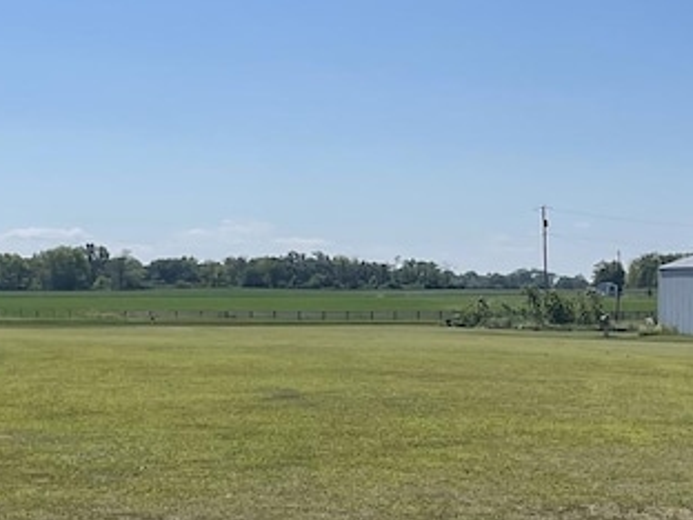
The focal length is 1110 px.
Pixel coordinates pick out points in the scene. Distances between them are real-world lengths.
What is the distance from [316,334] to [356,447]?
39.2 m

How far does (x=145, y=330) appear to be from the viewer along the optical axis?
201 feet

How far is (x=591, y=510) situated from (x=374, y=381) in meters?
14.1

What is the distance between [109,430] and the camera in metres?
16.7

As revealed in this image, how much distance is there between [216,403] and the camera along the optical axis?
20362 mm

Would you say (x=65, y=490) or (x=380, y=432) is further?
(x=380, y=432)

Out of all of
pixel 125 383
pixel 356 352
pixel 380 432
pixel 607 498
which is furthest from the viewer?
pixel 356 352

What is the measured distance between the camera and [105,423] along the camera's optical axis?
17423mm

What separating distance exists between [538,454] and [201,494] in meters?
5.22

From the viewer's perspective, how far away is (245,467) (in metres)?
13.4

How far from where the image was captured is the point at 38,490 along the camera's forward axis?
1182 cm

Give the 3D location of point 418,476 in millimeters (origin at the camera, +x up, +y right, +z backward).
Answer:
(-2555, 846, -13004)

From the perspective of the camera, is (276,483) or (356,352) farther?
(356,352)

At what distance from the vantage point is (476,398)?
21762 mm

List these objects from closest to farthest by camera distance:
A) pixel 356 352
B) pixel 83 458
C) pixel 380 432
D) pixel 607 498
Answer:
pixel 607 498 → pixel 83 458 → pixel 380 432 → pixel 356 352

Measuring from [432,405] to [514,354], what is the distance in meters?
17.5

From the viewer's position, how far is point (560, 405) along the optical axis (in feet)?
68.6

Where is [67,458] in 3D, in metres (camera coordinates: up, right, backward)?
(-2.55, -3.57, -13.95)

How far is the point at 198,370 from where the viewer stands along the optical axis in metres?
27.8

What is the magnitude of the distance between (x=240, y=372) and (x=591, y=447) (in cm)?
1301

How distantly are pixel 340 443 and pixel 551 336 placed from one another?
48.0 metres

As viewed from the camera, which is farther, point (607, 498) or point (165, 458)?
point (165, 458)

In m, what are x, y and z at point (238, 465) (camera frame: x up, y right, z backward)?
(-2.54, -1.33, -13.54)
